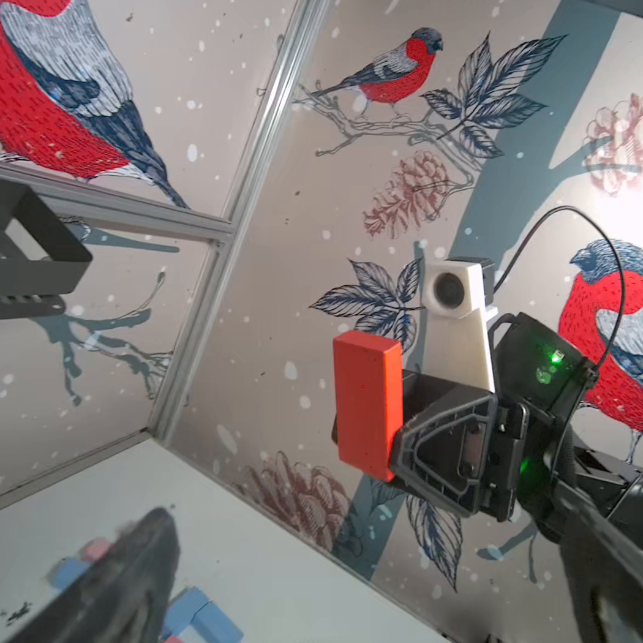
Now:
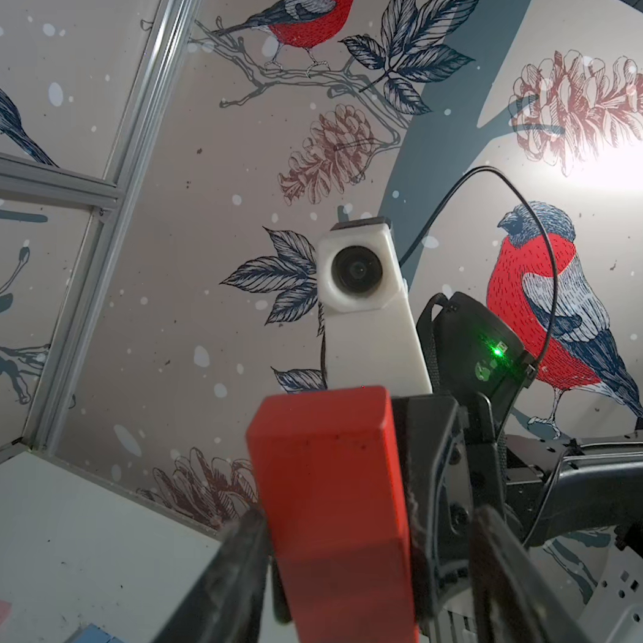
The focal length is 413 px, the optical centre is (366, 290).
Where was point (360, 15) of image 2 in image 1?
[440, 72]
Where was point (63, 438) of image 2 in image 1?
[178, 431]
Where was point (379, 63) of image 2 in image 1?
[456, 114]
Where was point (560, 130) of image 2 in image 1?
[637, 168]
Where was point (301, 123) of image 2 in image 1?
[384, 168]
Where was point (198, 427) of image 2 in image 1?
[284, 433]
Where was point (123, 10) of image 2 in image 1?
[244, 82]
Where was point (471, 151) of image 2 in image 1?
[543, 191]
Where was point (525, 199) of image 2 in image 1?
[608, 237]
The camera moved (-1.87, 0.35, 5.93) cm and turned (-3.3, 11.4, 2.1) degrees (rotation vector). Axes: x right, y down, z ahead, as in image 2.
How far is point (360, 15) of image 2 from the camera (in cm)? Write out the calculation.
Same point in image 1: (440, 72)
Lens distortion: small, but non-square pixels can throw off triangulation
Depth ≈ 61.3 cm
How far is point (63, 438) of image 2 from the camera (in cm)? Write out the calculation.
Same point in image 1: (178, 431)
Lens distortion: small, but non-square pixels can throw off triangulation
Depth ≈ 73.9 cm
